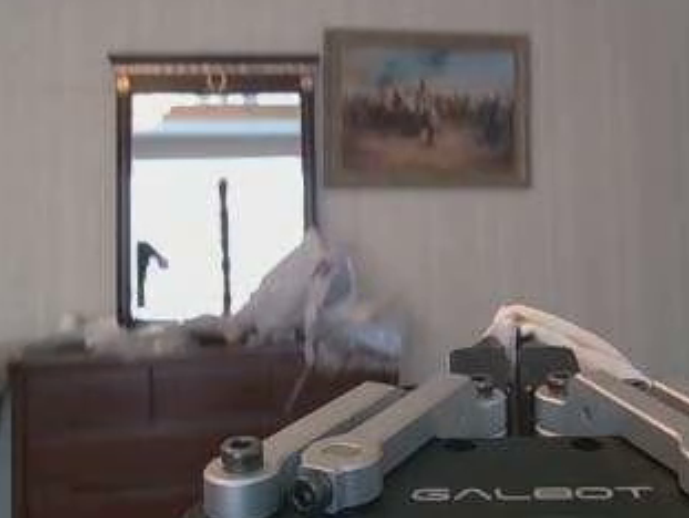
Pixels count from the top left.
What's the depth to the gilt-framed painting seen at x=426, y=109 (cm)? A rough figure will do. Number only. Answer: 330
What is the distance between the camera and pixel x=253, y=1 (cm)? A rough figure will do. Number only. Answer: 326
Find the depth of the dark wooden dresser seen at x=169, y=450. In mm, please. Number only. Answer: 2779
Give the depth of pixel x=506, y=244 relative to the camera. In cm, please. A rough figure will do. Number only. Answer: 334
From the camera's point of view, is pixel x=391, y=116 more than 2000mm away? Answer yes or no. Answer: Yes
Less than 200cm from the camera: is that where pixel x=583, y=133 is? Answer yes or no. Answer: No
